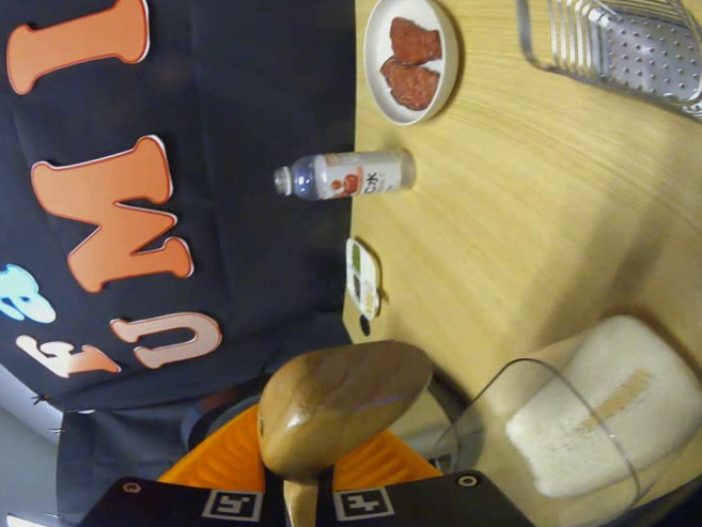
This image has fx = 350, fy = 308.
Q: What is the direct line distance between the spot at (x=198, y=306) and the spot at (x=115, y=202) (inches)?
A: 14.8in
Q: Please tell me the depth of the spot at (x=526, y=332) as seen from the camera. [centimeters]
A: 31.6cm
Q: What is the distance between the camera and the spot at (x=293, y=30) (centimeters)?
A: 47.9cm
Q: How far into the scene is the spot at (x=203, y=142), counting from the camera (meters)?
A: 0.568m
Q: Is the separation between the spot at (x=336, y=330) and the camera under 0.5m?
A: No
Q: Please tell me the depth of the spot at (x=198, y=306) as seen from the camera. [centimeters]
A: 81.6cm
